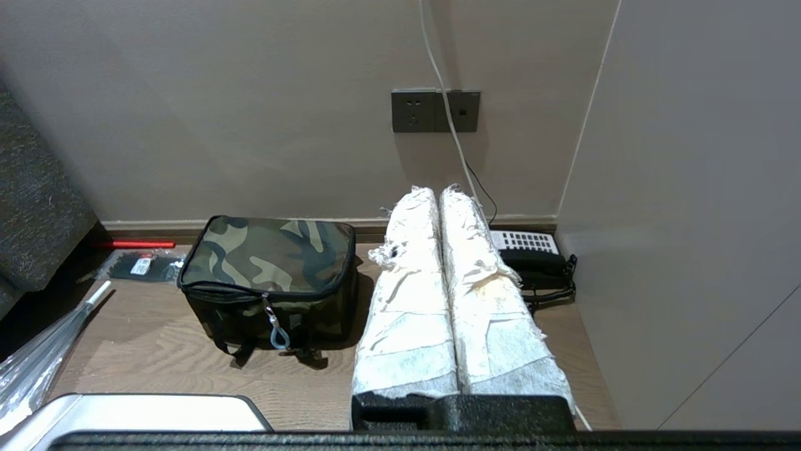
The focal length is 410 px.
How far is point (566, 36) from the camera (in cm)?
71.5
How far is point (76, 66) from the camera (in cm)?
75.1
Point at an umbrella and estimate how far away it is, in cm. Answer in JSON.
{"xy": [29, 368], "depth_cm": 77.5}
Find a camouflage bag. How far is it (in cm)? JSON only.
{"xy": [268, 280], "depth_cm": 75.0}
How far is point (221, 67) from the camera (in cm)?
75.4
